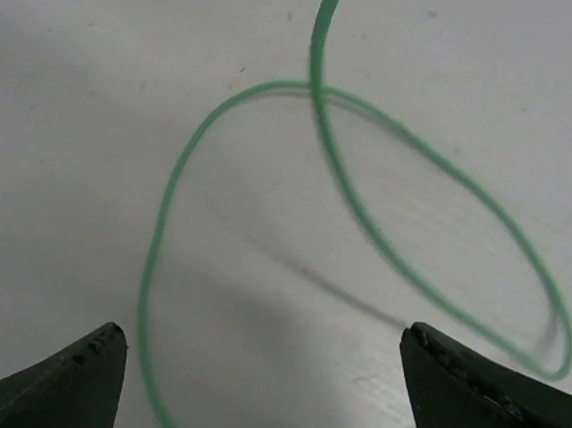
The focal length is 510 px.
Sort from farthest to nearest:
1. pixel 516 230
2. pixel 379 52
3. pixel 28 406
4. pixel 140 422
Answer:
1. pixel 379 52
2. pixel 516 230
3. pixel 140 422
4. pixel 28 406

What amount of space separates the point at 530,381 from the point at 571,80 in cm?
21.7

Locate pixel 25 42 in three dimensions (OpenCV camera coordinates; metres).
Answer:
(-0.131, -0.086, 0.259)

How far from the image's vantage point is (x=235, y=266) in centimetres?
23.3

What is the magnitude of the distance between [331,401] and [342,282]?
0.053 m

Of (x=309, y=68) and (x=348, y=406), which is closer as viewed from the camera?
(x=348, y=406)

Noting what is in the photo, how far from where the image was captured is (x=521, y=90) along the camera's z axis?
0.861ft

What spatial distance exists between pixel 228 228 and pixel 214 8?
0.380 ft

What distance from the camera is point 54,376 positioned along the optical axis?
98 mm

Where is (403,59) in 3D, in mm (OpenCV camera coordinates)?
(58, -77, 265)

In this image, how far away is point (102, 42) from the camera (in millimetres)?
261

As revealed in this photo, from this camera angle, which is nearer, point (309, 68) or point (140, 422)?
point (140, 422)

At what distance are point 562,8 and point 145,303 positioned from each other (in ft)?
0.844

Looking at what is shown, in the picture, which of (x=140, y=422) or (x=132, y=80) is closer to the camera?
(x=140, y=422)

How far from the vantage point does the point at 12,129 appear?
0.246 metres

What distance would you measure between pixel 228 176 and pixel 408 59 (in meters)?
0.108

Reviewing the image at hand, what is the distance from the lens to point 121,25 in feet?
0.864

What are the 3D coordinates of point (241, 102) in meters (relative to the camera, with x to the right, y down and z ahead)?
(-0.022, -0.054, 0.255)

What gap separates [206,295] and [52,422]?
5.32 inches

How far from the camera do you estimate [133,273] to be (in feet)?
0.754

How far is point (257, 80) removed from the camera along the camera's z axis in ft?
0.847

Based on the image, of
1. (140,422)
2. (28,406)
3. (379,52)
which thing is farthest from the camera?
(379,52)

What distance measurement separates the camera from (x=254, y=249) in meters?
0.235
